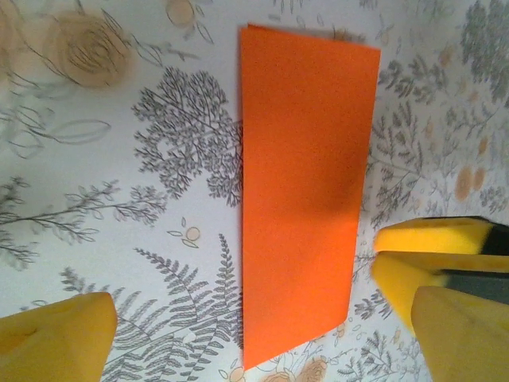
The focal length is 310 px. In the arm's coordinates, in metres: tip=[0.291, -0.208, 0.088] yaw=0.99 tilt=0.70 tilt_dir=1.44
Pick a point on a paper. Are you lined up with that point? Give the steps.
Paper: at (308, 87)
Spot straight below the gripper: (172, 243)
Offset right in the picture ≈ 0.087 m
Offset up in the picture ≈ 0.079 m
Picture right, in the arm's axes = (cos(yaw), sin(yaw)) = (cos(0.99), sin(0.99)) = (0.549, 0.836)
Picture up, in the arm's axes = (-sin(yaw), cos(yaw)) = (-0.836, 0.549)
Move = offset right × picture right + offset up × picture up = 0.087 × (0.549, 0.836) + 0.079 × (-0.836, 0.549) = (-0.018, 0.116) m
Goal = tip + move = (0.291, -0.208) + (-0.018, 0.116) = (0.273, -0.092) m
Distance to move = √((-0.018)² + 0.116²) = 0.117 m
Lined up (within 0.02 m)? 0.117 ≥ 0.02, so no
